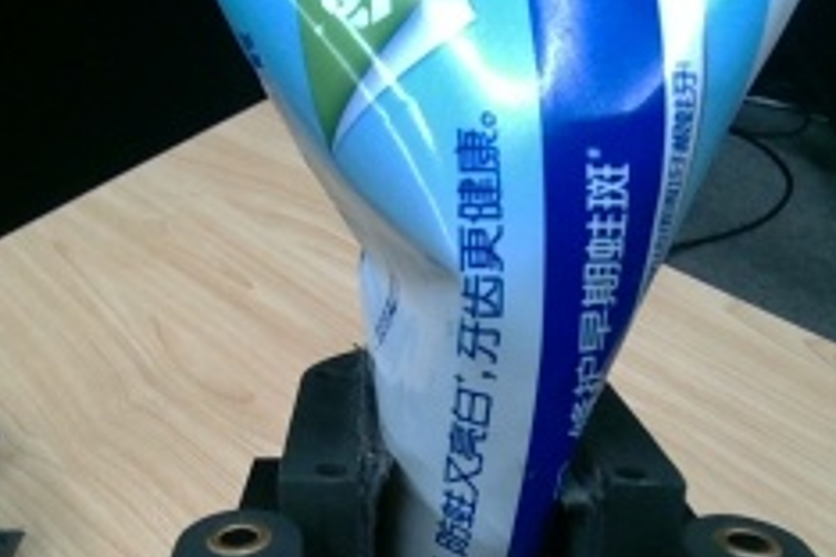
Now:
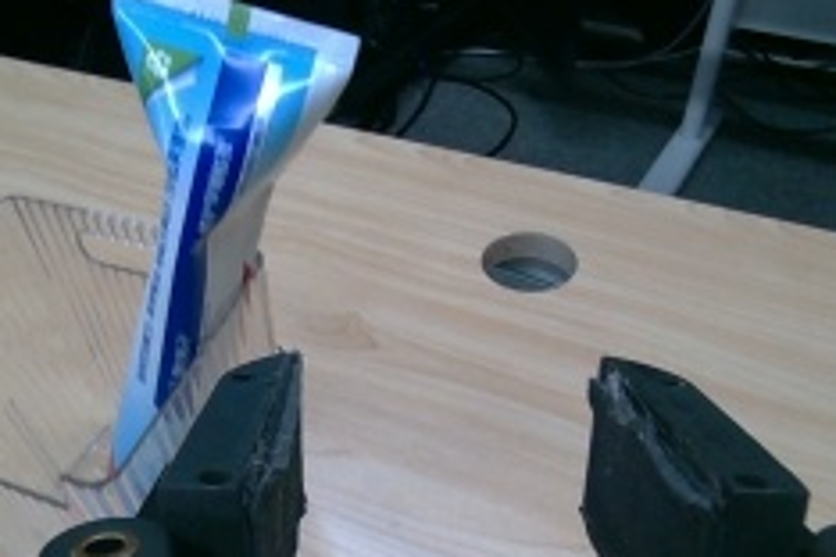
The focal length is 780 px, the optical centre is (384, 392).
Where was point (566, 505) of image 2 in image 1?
out of view
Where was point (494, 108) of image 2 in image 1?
[768, 170]
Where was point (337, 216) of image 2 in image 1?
[704, 412]
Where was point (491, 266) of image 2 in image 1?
out of view
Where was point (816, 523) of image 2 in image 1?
out of view
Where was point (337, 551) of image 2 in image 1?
out of view
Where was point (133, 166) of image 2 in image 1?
hidden
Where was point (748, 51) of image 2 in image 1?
out of view
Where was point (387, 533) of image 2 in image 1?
out of view
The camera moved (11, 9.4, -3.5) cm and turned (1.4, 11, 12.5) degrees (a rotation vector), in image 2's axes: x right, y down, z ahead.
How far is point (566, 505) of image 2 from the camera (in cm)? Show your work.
Match in image 1: out of view, so can't triangulate
Depth ~ 30.7 cm
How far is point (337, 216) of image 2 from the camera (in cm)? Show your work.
Match in image 1: (704, 412)
Lens distortion: small
With the camera's turn undone = (704, 412) rotated by (-1.4, -11, -12.5) degrees = (540, 379)
Disparity in x = 540 - 337 = 203 px
Pixels from centre = 540 - 384 = 156 px
Depth = (focal length * move right - pixels from centre * move ahead) / disparity = (780 * 11 - 156 * (-3.5)) / 203 = (8580 - (-546)) / 203 = 9126 / 203 = 45.0 cm
